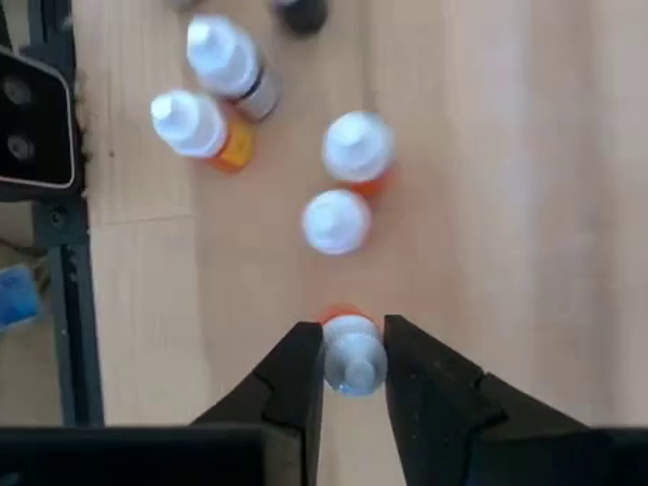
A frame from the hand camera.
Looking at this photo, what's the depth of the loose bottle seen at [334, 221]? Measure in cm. I'd say 11.8 cm.
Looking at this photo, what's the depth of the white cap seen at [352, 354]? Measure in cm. I'd say 9.0 cm.
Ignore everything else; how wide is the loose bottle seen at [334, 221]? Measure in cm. Something like 1.9 cm.
